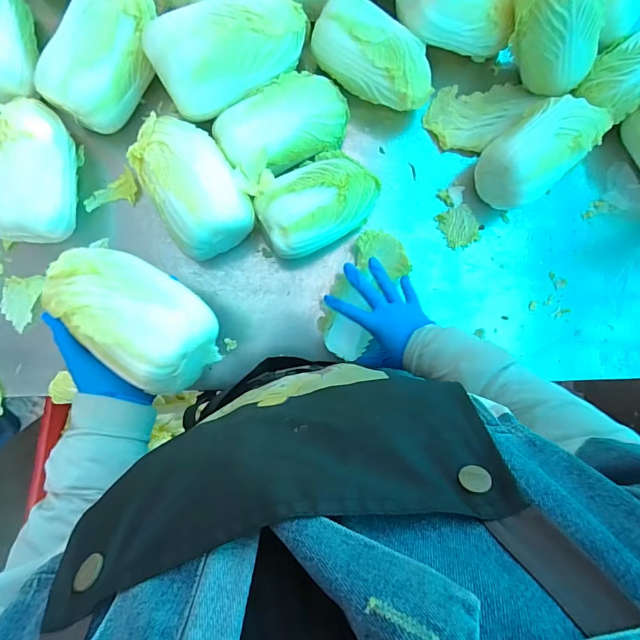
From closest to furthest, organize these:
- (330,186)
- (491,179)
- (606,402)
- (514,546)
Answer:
(514,546) < (330,186) < (491,179) < (606,402)

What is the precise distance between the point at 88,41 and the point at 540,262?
24.84 inches

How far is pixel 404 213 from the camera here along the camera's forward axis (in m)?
0.57

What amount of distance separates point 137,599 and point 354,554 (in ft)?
0.30

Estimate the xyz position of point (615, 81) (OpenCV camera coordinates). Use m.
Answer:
(0.374, -0.301, 0.511)

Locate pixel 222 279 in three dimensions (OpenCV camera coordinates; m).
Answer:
(-0.131, -0.054, 0.542)

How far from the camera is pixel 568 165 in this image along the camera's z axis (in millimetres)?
516

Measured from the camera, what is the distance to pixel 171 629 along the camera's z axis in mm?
155

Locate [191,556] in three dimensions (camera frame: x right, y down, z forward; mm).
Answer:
(-57, 104, 178)

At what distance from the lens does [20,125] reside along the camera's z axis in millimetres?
447

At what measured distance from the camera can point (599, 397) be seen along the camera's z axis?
902mm

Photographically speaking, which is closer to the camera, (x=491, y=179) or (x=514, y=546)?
(x=514, y=546)

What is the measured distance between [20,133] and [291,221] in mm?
313

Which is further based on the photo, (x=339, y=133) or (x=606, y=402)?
(x=606, y=402)

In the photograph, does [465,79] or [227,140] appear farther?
[465,79]

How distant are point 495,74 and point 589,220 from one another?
0.25 meters

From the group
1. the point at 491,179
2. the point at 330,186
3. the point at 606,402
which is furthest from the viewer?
the point at 606,402

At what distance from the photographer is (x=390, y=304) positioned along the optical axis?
49.3 cm

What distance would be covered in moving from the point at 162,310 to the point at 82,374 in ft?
0.35

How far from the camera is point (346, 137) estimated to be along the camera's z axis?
1.856 ft

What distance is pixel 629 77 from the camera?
50.5 centimetres

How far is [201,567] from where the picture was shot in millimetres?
174

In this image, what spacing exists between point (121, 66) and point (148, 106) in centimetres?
7.4
